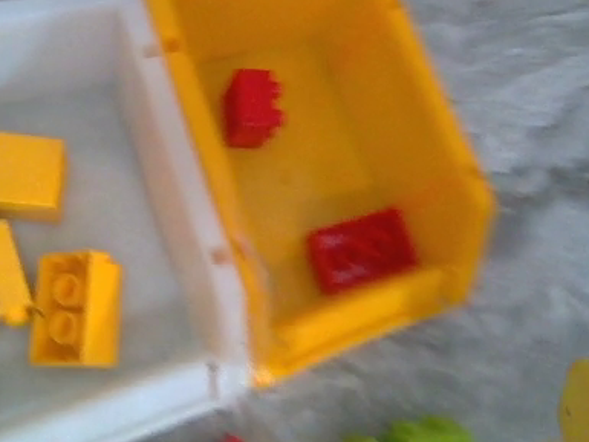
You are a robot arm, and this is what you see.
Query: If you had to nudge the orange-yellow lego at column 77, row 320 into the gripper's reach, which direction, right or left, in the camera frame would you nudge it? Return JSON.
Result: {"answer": "right"}
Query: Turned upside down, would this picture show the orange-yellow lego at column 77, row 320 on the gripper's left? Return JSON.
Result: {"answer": "no"}
